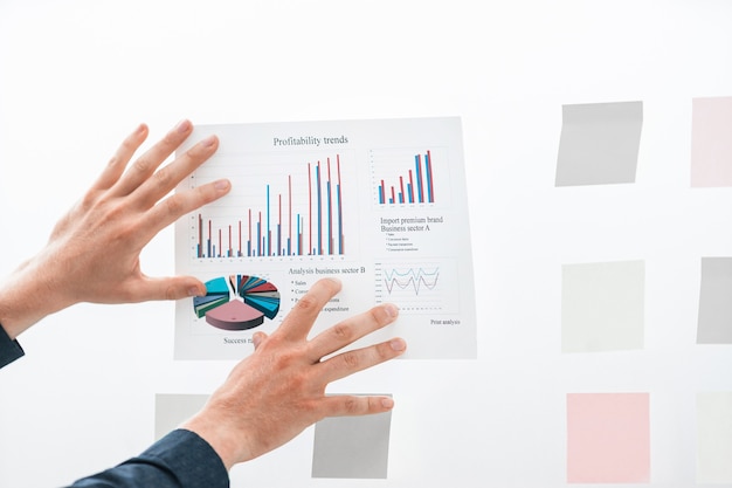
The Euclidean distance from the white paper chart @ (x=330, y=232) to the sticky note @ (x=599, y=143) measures 26.2 cm.
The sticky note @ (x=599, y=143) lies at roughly 92.6 cm from the camera.
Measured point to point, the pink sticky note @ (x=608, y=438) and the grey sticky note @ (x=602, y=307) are 12.0 cm apart.
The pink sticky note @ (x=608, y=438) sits 93.2 cm from the camera.
